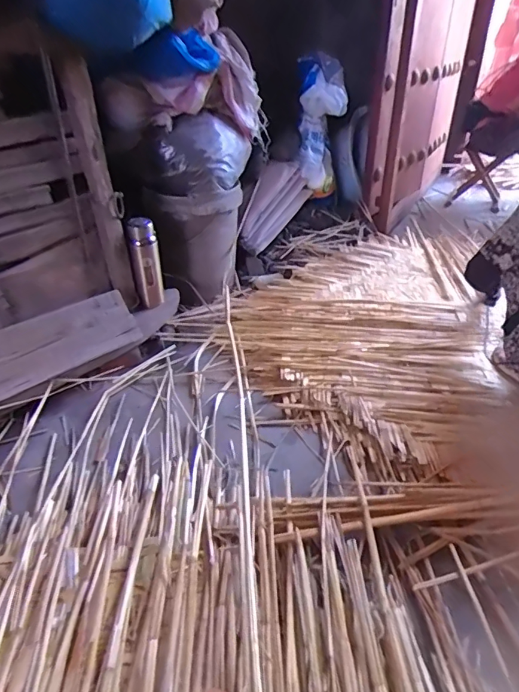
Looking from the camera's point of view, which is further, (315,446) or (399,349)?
(399,349)

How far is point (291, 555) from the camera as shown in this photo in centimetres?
78.4

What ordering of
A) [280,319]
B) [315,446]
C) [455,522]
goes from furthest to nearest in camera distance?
[280,319] → [315,446] → [455,522]

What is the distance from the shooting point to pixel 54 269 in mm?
1104

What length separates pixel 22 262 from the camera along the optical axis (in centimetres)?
101.3

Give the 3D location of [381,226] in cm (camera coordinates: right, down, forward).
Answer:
(54.9, -53.8, 209.3)

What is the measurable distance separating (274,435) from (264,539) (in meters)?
0.317

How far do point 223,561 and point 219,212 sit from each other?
1.049m

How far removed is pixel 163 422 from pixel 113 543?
1.143 feet

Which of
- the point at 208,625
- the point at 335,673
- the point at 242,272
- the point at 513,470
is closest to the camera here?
the point at 335,673

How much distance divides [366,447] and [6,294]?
0.865 metres

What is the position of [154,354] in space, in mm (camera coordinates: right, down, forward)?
(-301, 23, 1338)

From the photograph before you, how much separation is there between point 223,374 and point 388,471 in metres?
0.499

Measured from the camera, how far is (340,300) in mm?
1586

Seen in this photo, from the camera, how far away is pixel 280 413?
3.757ft

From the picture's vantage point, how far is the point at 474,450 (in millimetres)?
991

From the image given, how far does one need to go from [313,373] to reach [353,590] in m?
0.583

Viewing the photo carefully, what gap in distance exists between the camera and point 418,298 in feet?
5.327

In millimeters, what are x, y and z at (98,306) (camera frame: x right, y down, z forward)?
(-389, -96, 1125)

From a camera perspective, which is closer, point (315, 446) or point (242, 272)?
point (315, 446)

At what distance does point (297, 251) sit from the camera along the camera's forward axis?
1.892m

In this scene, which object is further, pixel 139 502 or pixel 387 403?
pixel 387 403

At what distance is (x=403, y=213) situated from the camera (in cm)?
236.1
